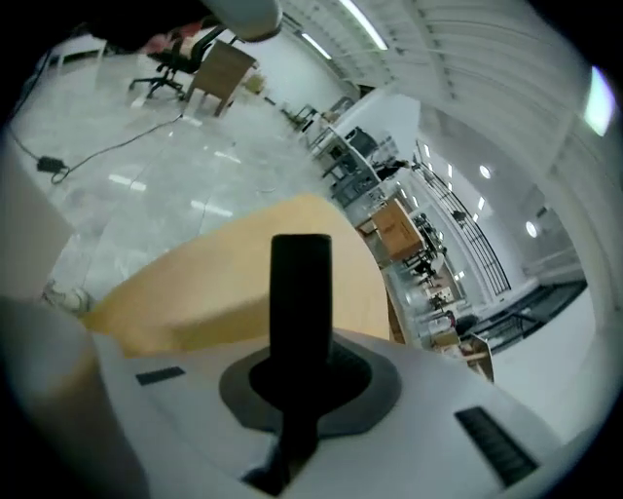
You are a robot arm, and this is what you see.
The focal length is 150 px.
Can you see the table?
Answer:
Yes.
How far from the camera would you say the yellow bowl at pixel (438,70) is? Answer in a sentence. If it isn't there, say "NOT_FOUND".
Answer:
NOT_FOUND
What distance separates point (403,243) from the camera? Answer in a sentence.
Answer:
In camera coordinates, point (403,243) has a depth of 1.41m.
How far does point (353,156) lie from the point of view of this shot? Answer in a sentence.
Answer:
Seen from the camera, point (353,156) lies at a depth of 2.16m.
